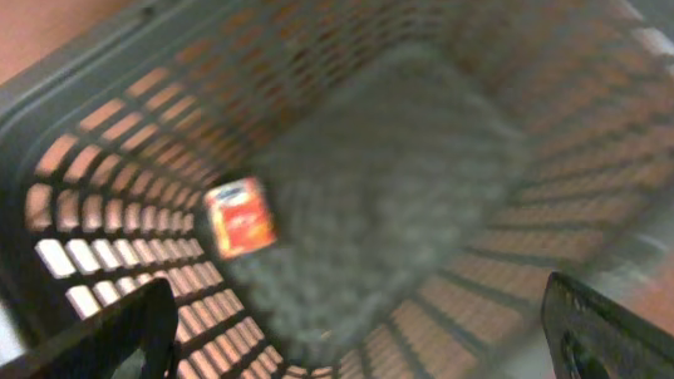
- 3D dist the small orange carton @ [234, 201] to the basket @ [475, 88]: 11.8 inches
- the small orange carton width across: 2.3 inches
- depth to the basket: 18.9 inches
